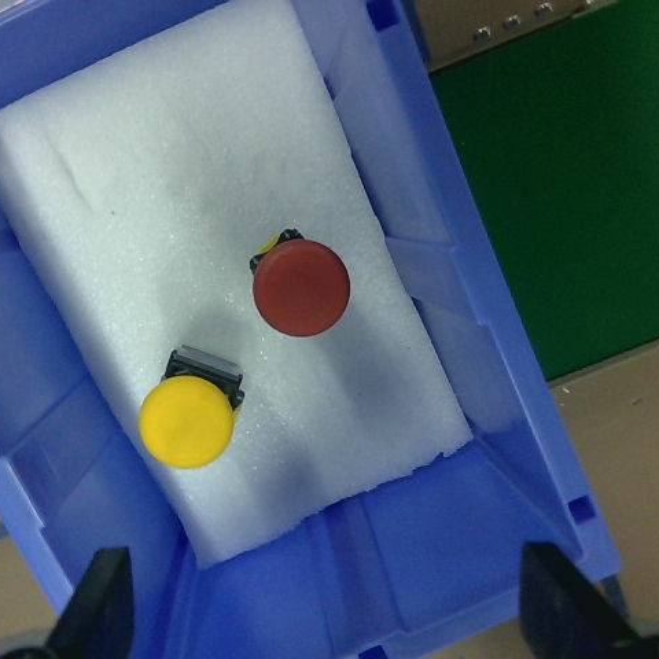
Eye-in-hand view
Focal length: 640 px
The yellow button located at (187,418): left or right of the hand?

Left

From the wrist cam's point of view, where is the red button located at (302,282) relative to the gripper's aim, horizontally and vertically?

0.1 centimetres to the left, 6.6 centimetres up

depth of the yellow button located at (187,418)

25.7 centimetres

How far is the red button located at (302,282) from me, looking through this camera?

25.0 centimetres

